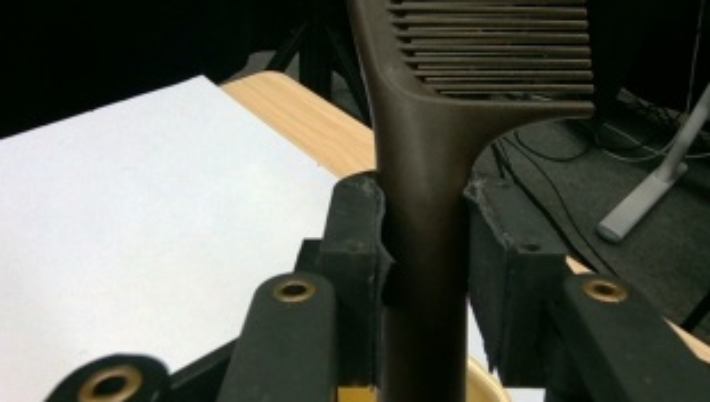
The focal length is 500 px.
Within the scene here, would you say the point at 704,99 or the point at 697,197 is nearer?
the point at 704,99

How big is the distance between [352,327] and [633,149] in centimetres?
184.4

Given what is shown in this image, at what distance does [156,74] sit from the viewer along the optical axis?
2.805 ft

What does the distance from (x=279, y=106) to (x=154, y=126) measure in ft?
0.443

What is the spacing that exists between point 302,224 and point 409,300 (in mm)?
310

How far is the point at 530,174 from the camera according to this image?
5.000 ft

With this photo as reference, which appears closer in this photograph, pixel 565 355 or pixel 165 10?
pixel 565 355

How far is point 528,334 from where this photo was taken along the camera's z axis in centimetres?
7.4

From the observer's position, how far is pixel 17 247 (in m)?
0.364

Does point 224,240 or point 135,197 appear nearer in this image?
point 224,240

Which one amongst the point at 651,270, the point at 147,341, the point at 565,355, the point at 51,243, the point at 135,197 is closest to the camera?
the point at 565,355

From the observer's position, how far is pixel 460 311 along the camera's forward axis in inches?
3.68

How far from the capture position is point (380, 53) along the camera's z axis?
0.092m

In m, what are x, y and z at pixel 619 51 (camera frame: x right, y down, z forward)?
(0.780, -0.440, 1.402)

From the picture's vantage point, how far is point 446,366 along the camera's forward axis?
3.66 inches

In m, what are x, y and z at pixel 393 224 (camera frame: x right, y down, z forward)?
(0.008, 0.005, 0.094)

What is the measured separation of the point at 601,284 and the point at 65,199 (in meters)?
0.424

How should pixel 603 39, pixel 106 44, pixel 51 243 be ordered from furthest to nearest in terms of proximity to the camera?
pixel 603 39
pixel 106 44
pixel 51 243

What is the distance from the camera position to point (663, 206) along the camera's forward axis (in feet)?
4.694

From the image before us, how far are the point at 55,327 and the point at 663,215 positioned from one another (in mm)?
1536

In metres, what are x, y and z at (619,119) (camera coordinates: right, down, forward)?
(0.979, -0.299, 1.768)

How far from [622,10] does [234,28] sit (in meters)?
1.084

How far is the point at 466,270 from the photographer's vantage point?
9.4 centimetres
